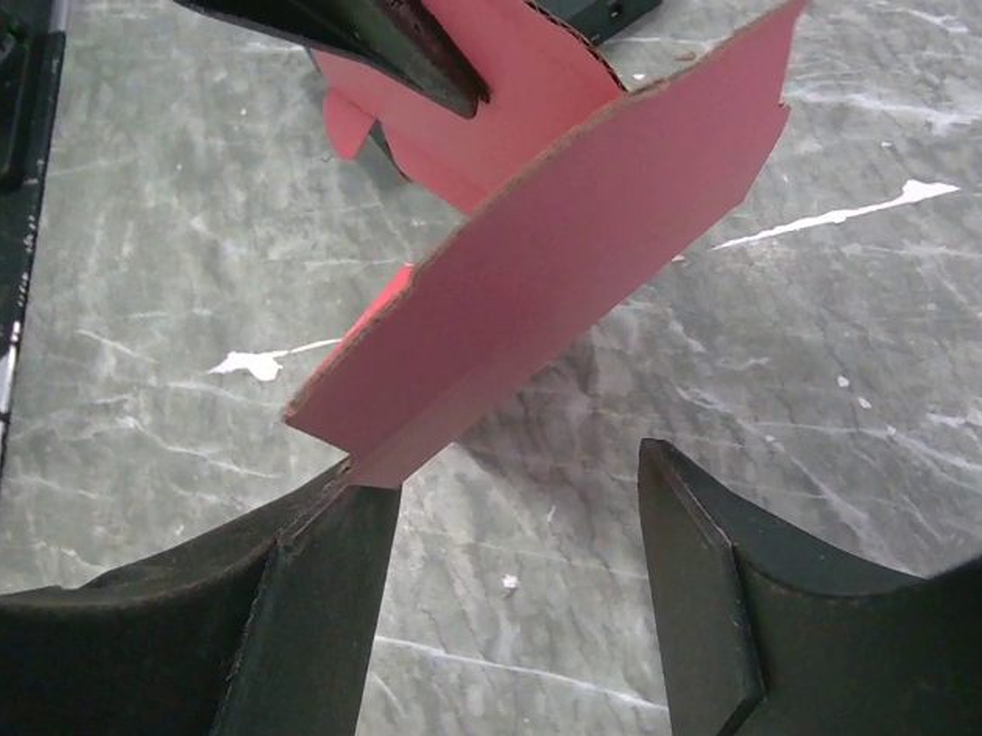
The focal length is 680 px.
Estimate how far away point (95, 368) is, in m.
0.315
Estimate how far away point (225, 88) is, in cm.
37.0
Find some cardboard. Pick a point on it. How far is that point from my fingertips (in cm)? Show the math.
Where the fingertips would meet: pixel (520, 456), depth ≈ 14.9 cm
Cardboard: pixel (647, 172), depth ≈ 9.0 cm
Ahead = object depth - fingertip depth = 9.0 - 14.9 = -5.9 cm
Right of the fingertips ≈ 1.9 cm
Down from the fingertips ≈ -4.5 cm
Distance = √(ahead² + right² + down²) = √((-5.9)² + 1.9² + (-4.5)²) = 7.7 cm
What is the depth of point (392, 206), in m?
0.319
